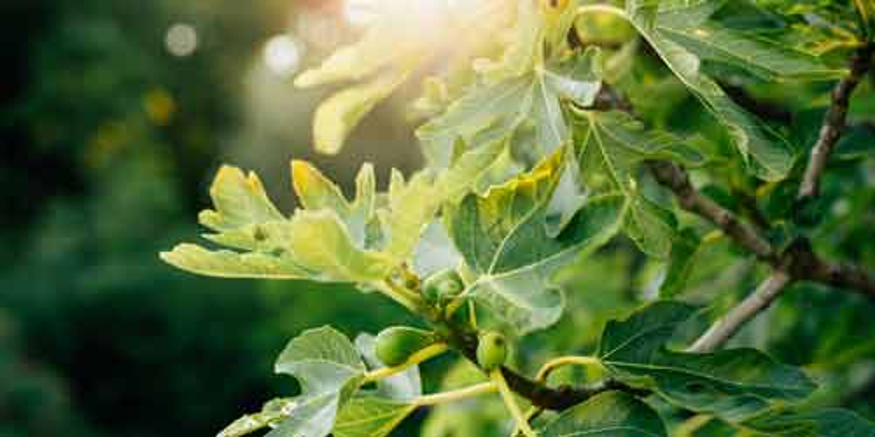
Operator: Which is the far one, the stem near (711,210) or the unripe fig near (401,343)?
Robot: Out of the stem near (711,210) and the unripe fig near (401,343), the one further from the camera is the stem.
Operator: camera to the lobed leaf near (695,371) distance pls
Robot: From the viewpoint of this photo, the lobed leaf near (695,371) is 862 millimeters away.
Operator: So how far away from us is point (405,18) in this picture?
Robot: As far as I can tell, point (405,18) is 895 millimeters from the camera.
